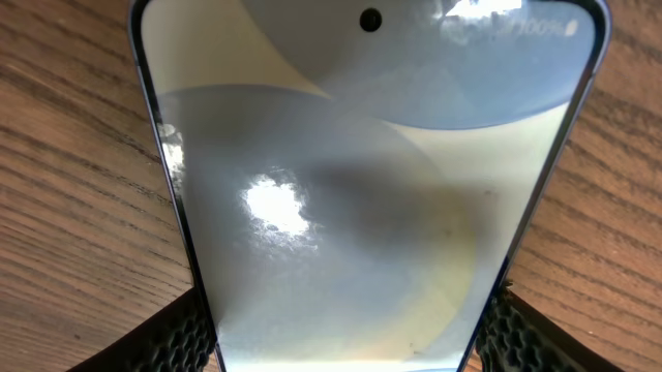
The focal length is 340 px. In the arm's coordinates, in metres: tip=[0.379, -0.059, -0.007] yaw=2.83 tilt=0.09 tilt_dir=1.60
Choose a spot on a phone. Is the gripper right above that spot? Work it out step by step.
Phone: pixel (362, 118)
Spot straight below the gripper: (328, 305)
Error right in the picture ≈ 0.006 m
Error up in the picture ≈ 0.057 m
Picture right, in the arm's axes = (cos(yaw), sin(yaw)) = (cos(2.83), sin(2.83)) = (-0.952, 0.307)
Picture up, in the arm's axes = (-sin(yaw), cos(yaw)) = (-0.307, -0.952)
Move = error right × picture right + error up × picture up = 0.006 × (-0.952, 0.307) + 0.057 × (-0.307, -0.952) = (-0.023, -0.052) m
Target = tip + move = (0.379, -0.059) + (-0.023, -0.052) = (0.356, -0.111) m
Distance to move = √((-0.023)² + (-0.052)²) = 0.057 m
Lined up (within 0.02 m)? 0.057 ≥ 0.02, so no
